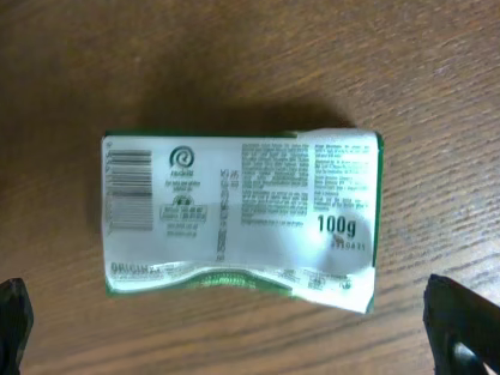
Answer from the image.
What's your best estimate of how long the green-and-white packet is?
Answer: 8.5 centimetres
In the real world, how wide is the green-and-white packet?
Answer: 4.7 centimetres
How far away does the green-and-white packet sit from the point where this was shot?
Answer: 11.8 centimetres
